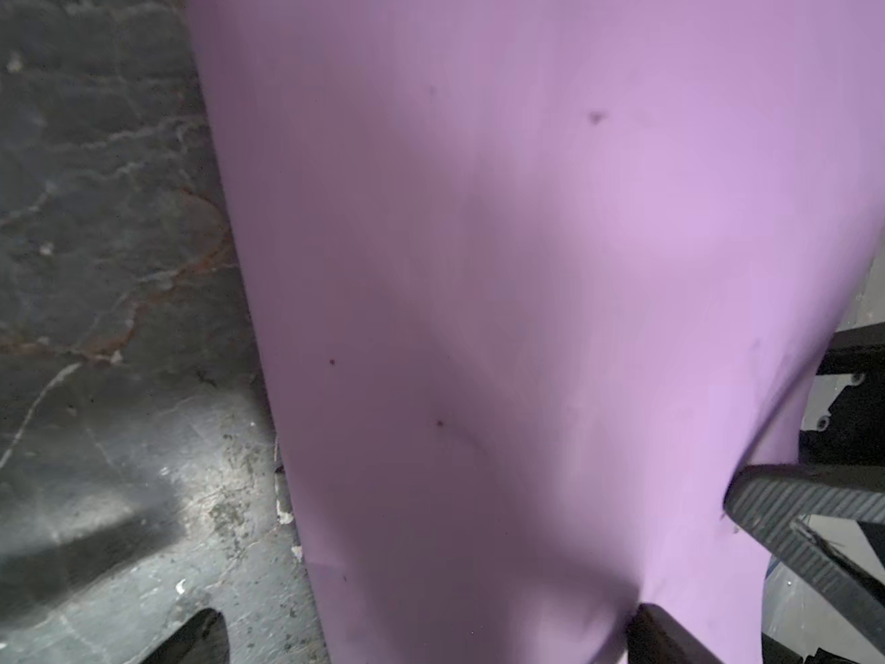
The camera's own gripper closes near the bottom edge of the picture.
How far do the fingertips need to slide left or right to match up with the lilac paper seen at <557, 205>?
right by 0.014 m
